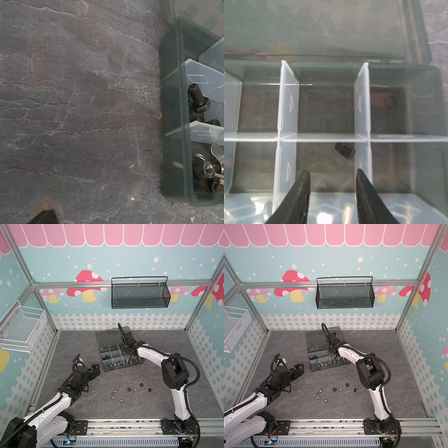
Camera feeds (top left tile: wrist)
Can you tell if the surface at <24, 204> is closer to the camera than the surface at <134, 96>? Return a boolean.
true
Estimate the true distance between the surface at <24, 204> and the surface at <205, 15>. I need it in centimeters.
Between the surface at <24, 204> and the surface at <205, 15>, the distance is 36.2 cm.
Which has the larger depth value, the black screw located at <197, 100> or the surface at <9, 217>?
Of the black screw located at <197, 100> and the surface at <9, 217>, the more distant from the viewpoint is the black screw located at <197, 100>.
